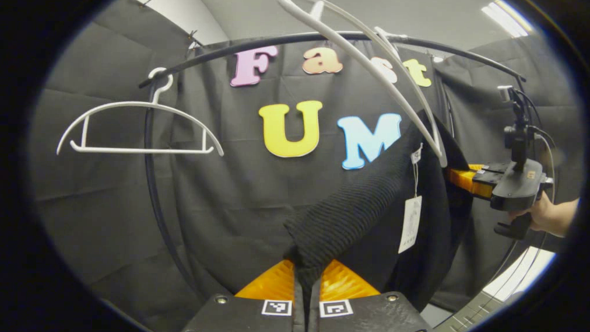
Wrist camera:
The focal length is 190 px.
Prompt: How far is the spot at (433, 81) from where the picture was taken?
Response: 33.1 in.

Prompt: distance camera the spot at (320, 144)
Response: 34.1 in.

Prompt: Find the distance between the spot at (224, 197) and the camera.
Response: 33.8 in.

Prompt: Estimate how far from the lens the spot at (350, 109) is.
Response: 34.6 in.

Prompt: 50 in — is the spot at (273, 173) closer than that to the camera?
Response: Yep.

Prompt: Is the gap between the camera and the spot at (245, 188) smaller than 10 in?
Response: Nope.

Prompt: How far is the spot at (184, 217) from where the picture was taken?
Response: 34.0 in.

